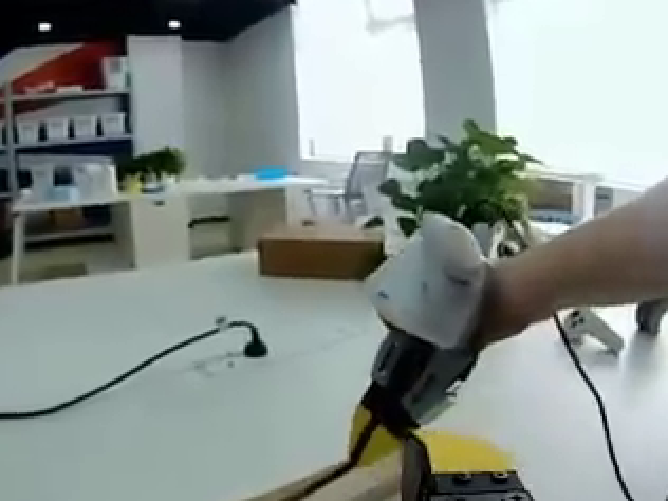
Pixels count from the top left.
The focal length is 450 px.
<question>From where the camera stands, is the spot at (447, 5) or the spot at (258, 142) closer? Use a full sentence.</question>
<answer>Of the spot at (447, 5) and the spot at (258, 142), the one in front from the camera's view is the spot at (447, 5).</answer>
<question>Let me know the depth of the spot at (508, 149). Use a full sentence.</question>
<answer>Along the camera's viewing axis, the spot at (508, 149) is 1.05 meters out.</answer>
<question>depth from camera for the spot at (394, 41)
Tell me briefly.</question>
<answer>The spot at (394, 41) sits 3.52 meters from the camera.</answer>
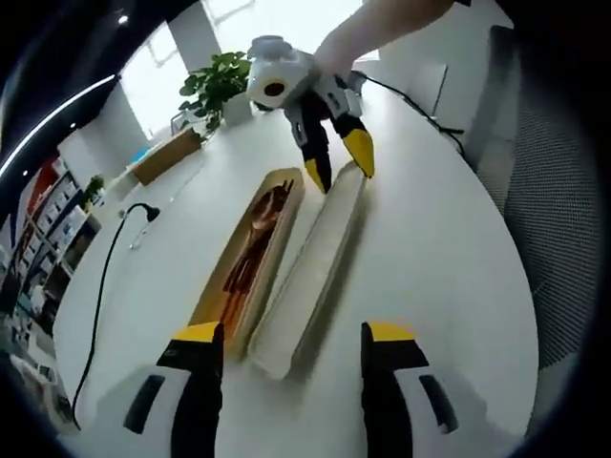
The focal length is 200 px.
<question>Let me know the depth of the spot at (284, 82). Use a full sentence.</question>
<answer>Along the camera's viewing axis, the spot at (284, 82) is 0.17 meters out.</answer>
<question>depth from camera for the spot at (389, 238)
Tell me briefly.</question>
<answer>The spot at (389, 238) sits 0.17 meters from the camera.</answer>
